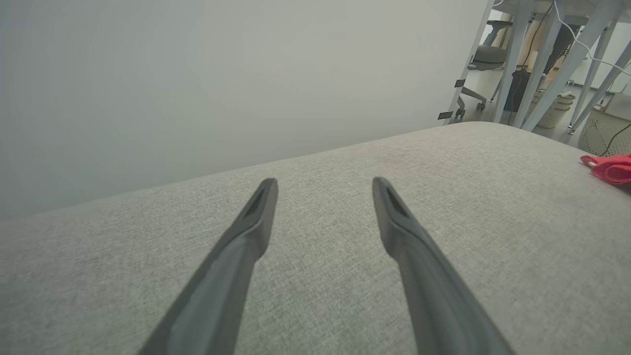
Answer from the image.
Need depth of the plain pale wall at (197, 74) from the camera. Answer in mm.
~360 millimetres.
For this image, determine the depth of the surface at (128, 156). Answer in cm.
~36.6 centimetres.
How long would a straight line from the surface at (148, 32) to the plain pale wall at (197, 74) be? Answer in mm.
~77 millimetres.
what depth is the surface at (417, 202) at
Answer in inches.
~8.0 inches.
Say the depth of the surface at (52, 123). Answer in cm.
~29.8 centimetres.
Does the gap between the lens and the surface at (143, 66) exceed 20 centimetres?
Yes.
